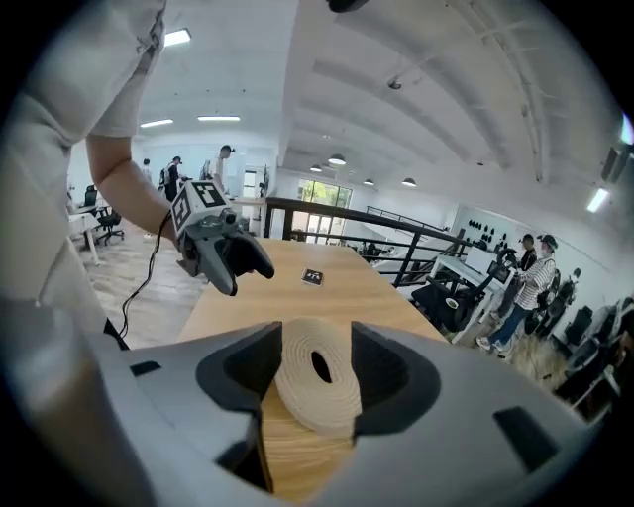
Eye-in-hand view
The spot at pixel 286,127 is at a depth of 208.4 centimetres.
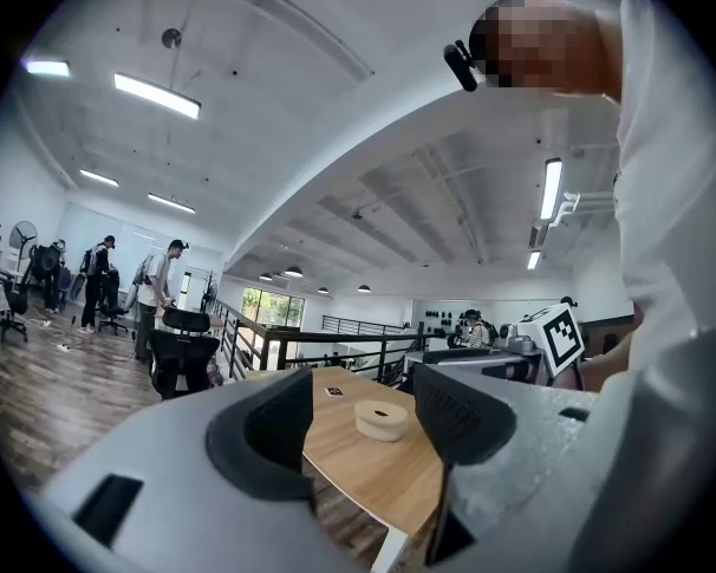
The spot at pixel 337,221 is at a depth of 472.0 centimetres.
